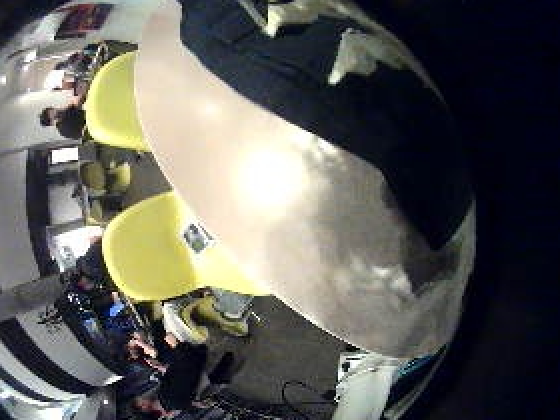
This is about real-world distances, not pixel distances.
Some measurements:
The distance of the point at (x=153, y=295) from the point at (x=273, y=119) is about 71.0 cm.
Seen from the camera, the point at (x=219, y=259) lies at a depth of 56.0 cm.
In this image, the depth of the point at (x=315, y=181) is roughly 10.7 cm.
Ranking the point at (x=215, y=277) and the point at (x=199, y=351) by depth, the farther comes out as the point at (x=199, y=351).
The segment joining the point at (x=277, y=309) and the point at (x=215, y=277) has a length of 75.0 cm.
